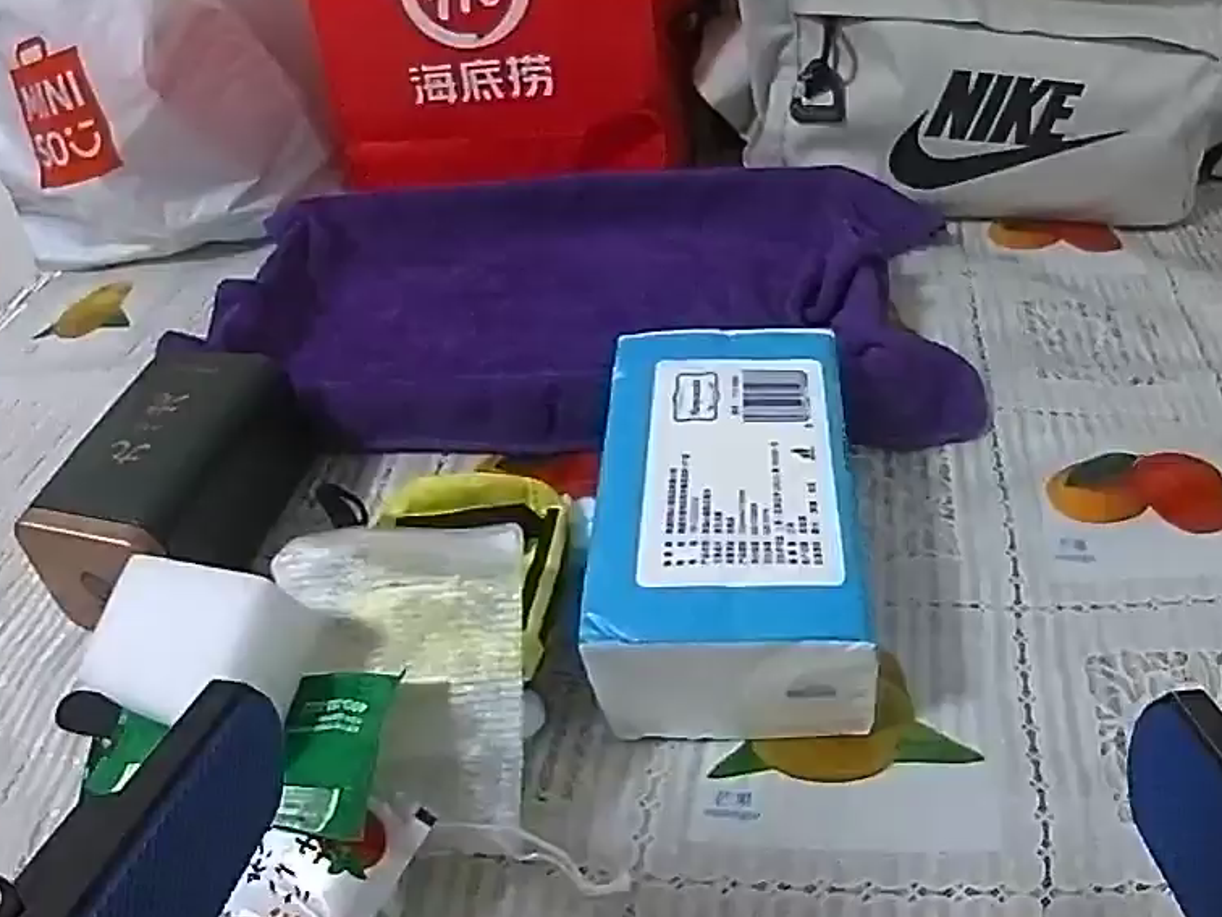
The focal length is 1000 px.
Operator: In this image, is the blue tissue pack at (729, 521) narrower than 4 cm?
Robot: no
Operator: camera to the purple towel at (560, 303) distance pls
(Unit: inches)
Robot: 20.9 in
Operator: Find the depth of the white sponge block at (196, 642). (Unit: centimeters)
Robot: 26.5 cm
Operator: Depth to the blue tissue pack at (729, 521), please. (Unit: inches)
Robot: 12.5 in
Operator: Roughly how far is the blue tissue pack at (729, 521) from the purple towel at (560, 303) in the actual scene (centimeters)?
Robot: 24.8 cm
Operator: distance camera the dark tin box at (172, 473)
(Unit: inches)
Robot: 13.7 in
